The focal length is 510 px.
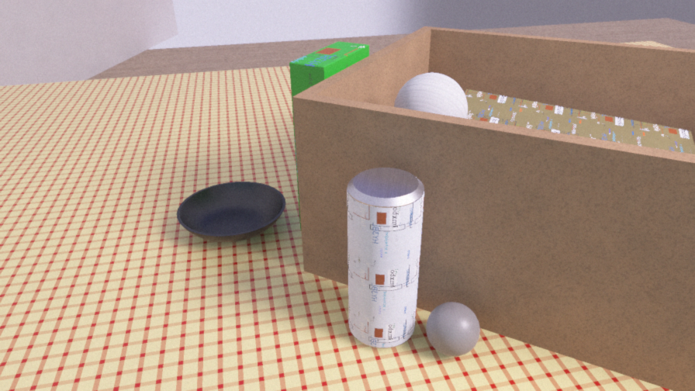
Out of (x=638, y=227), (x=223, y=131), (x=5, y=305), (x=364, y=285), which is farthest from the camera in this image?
(x=223, y=131)

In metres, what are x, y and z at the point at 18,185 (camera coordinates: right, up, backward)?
(-0.412, 0.012, -0.640)

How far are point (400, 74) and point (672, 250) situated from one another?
12.86 inches

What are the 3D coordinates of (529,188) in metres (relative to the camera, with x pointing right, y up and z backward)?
(0.122, 0.005, -0.342)

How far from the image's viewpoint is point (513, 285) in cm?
38.2

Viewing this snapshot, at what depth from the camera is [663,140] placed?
1.632ft

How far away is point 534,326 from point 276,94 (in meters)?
0.68

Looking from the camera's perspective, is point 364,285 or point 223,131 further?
point 223,131

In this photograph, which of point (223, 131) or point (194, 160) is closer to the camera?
point (194, 160)

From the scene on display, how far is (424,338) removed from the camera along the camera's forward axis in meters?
0.41

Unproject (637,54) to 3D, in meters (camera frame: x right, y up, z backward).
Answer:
(0.300, 0.145, -0.528)

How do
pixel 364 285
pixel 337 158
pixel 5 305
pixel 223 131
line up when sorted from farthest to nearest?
pixel 223 131
pixel 5 305
pixel 337 158
pixel 364 285

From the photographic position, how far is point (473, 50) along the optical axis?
23.77 inches

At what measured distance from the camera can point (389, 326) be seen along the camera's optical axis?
0.38m

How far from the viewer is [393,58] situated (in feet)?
1.74

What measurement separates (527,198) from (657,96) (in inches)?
11.73

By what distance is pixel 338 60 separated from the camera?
461mm

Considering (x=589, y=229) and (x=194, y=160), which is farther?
(x=194, y=160)

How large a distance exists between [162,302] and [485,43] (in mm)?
445

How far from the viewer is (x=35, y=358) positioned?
1.285 feet

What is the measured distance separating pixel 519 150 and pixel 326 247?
19.4 cm

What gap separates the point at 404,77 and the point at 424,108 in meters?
0.15

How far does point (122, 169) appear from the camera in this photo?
0.68 meters
